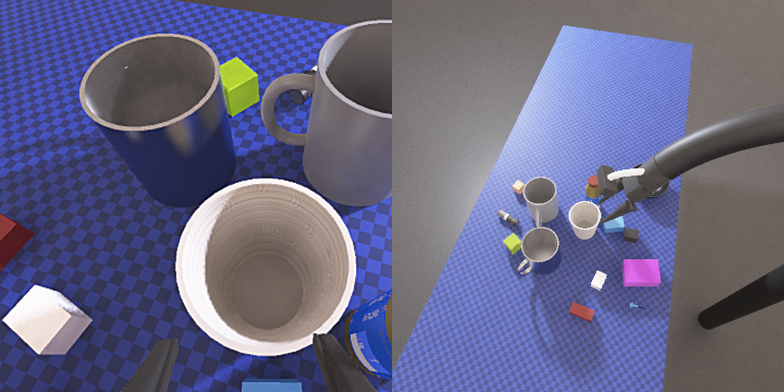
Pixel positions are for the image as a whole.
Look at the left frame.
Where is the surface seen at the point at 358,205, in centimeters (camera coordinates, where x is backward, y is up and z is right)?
(-21.5, -0.8, 13.2)

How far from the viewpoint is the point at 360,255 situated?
0.199 meters

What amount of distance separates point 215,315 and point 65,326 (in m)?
0.113

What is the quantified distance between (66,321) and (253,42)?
32.9 centimetres

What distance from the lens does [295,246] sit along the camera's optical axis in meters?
0.181

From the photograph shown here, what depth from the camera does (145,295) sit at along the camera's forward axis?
0.225 m

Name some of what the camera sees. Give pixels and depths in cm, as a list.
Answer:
- cup (266,266): 20.9 cm
- block (47,321): 20.7 cm
- mug (380,81): 20.3 cm

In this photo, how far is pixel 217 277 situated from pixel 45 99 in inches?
11.57

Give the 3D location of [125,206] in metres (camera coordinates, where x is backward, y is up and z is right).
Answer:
(-0.268, -0.009, -0.057)

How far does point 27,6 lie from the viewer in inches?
18.61

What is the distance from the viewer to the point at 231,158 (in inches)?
9.46

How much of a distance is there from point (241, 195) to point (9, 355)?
0.199m

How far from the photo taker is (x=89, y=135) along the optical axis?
0.319m

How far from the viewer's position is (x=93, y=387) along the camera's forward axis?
0.673 feet

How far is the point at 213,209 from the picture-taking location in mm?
152
